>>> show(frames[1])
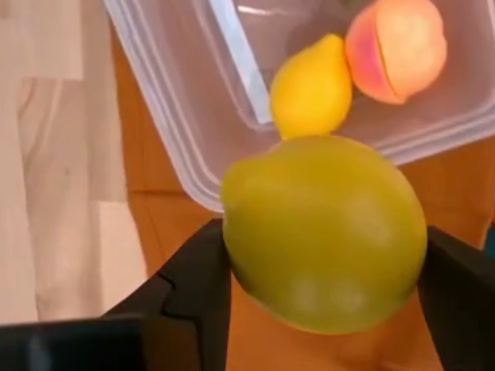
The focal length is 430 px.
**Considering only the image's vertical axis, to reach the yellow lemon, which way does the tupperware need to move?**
down

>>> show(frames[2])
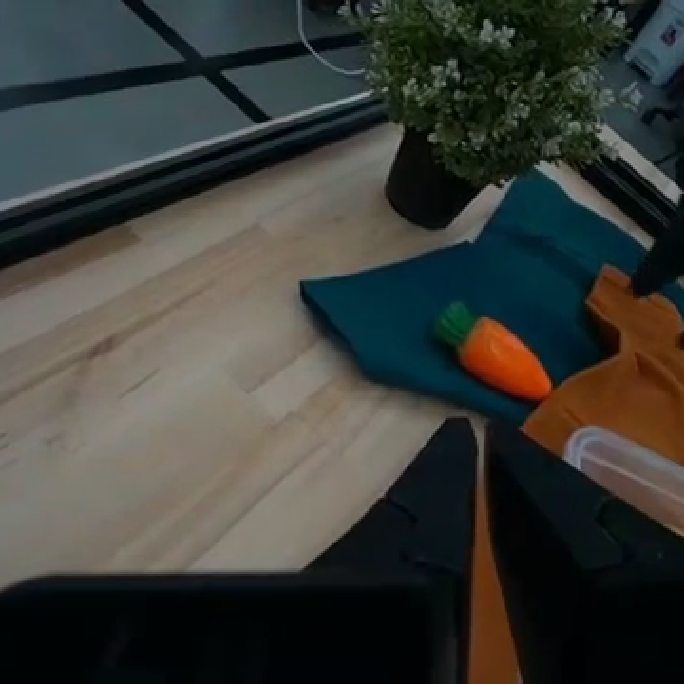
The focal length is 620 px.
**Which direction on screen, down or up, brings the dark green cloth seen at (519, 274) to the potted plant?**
up

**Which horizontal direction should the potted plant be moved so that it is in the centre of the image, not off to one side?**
left

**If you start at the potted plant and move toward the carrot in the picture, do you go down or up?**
down

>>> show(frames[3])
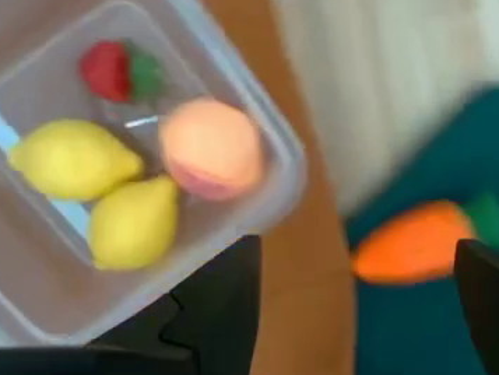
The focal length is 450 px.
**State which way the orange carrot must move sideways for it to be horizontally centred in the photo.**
left

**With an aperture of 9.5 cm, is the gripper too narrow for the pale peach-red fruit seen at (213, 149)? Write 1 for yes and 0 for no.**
0

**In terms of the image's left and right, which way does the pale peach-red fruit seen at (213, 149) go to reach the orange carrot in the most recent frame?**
right

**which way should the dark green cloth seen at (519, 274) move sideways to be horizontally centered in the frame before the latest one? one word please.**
left

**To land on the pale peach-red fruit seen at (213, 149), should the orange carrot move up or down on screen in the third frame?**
up

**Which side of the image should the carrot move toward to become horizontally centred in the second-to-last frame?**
left

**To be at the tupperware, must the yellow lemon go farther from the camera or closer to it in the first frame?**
farther

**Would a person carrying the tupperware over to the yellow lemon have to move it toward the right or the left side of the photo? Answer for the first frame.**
left

